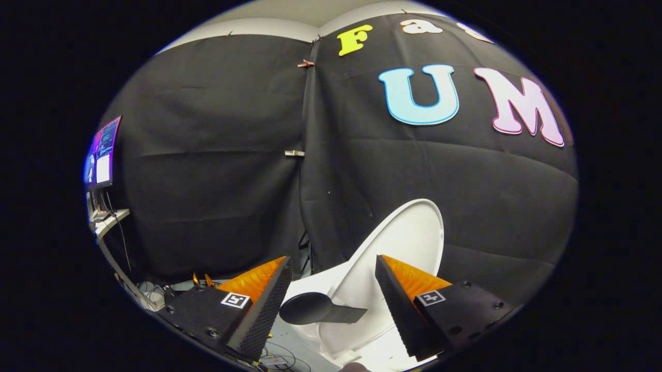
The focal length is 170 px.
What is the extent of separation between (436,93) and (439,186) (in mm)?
375

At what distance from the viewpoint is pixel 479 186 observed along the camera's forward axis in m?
0.37

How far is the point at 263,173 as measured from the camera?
0.78m

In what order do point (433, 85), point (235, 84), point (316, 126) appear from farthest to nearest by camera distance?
point (316, 126) > point (235, 84) > point (433, 85)

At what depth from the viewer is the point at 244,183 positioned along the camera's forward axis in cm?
71.8

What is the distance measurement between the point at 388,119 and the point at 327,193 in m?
0.54

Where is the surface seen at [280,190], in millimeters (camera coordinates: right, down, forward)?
(-290, -11, 865)

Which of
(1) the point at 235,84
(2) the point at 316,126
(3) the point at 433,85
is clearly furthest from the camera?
(2) the point at 316,126

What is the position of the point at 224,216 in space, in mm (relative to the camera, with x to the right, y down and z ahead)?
(-537, 133, 686)

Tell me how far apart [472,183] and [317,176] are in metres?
0.72

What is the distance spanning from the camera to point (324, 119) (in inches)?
32.66

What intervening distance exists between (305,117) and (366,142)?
15.71 inches

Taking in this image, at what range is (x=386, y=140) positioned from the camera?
0.61m

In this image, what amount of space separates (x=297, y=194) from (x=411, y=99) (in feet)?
2.58

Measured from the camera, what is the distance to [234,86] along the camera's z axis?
0.53 metres

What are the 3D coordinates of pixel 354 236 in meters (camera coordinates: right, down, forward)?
(0.101, 0.265, 0.868)

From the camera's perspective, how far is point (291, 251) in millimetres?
1001

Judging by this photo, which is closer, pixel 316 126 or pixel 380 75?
pixel 380 75

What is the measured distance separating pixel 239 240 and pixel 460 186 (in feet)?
3.33

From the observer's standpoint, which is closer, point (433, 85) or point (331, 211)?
point (433, 85)

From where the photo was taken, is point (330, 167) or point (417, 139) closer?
point (417, 139)

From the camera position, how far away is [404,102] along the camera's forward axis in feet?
1.66

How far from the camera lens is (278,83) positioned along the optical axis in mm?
672
